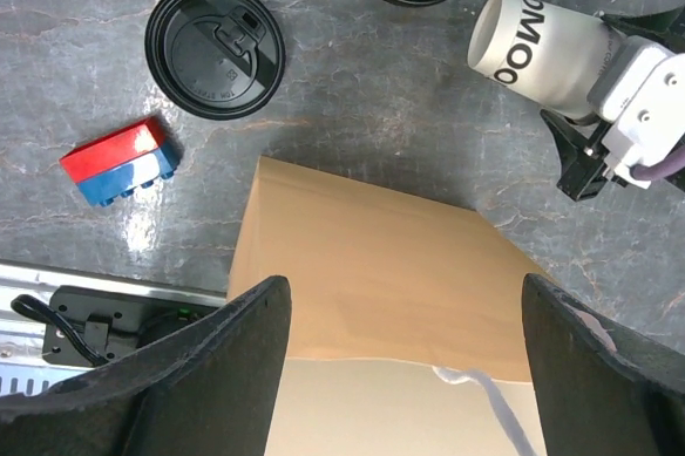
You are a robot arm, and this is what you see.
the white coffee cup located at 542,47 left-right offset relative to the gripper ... right by 10 cm
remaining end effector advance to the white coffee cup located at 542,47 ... 25 cm
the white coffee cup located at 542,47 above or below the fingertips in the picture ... above
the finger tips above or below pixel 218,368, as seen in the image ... above
